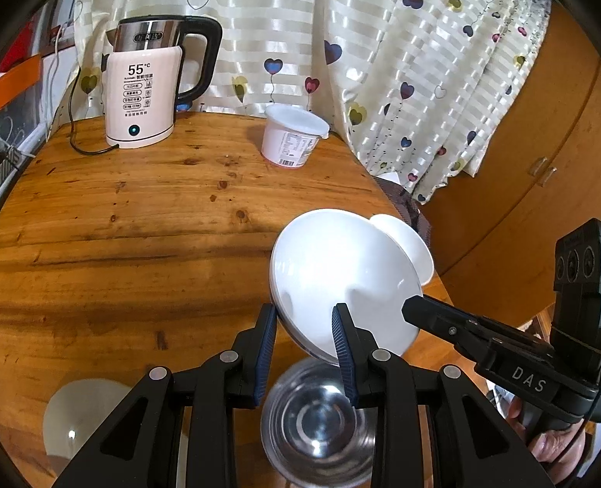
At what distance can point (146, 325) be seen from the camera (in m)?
0.180

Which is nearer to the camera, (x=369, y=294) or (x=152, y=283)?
(x=369, y=294)

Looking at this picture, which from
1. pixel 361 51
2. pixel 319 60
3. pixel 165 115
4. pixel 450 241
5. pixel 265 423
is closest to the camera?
pixel 265 423

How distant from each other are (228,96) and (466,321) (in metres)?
0.598

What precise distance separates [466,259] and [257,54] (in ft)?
3.489

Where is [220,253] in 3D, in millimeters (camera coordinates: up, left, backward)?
(-10, 92, -261)

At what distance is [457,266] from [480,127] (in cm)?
60.8

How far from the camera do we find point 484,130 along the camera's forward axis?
25.14 inches

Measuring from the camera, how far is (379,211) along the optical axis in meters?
0.437

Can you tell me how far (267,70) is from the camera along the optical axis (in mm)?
477

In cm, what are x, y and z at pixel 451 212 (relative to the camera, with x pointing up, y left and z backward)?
(14.5, -66.7, -89.4)

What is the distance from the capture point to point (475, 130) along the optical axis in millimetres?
644

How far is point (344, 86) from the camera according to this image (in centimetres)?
48.0

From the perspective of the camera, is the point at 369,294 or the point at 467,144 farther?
the point at 467,144

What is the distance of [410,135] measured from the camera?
792 millimetres

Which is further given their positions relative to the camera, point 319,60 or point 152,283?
point 319,60

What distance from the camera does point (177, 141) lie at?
36.7 cm

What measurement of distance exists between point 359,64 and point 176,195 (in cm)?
49.6

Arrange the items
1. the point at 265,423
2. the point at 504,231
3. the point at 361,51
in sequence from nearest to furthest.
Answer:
the point at 265,423, the point at 361,51, the point at 504,231

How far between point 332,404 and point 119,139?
496 mm

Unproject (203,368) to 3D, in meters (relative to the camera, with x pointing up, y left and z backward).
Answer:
(-0.043, 0.034, -0.069)

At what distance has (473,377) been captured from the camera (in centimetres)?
26.1

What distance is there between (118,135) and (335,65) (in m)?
0.487
